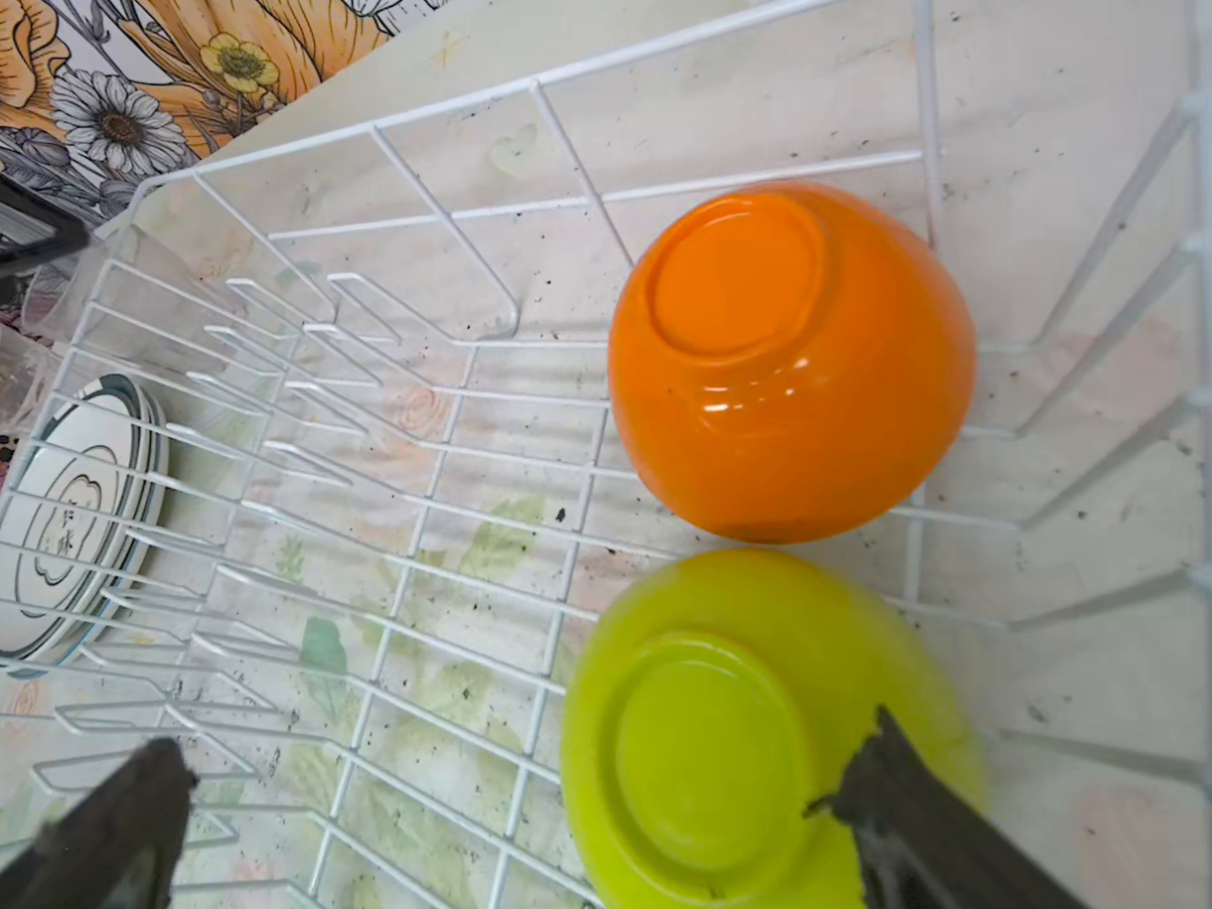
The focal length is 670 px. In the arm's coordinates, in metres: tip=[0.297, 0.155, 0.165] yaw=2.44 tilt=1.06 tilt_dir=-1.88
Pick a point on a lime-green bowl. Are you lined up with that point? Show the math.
Lime-green bowl: pixel (706, 754)
Spot straight below the gripper: (697, 766)
Error right in the image ≈ 0.002 m
Error up in the image ≈ 0.002 m
Image right, in the arm's axes = (cos(yaw), sin(yaw)) = (cos(2.44), sin(2.44)) = (-0.764, 0.645)
Image up, in the arm's axes = (-sin(yaw), cos(yaw)) = (-0.645, -0.764)
Move = error right × image right + error up × image up = 0.002 × (-0.764, 0.645) + 0.002 × (-0.645, -0.764) = (-0.003, 0.000) m
New position = tip + move = (0.297, 0.155) + (-0.003, 0.000) = (0.294, 0.155) m
Length of the move = √((-0.003)² + 0.000²) = 0.003 m
Lined up (within 0.02 m)? 0.003 < 0.02, so yes
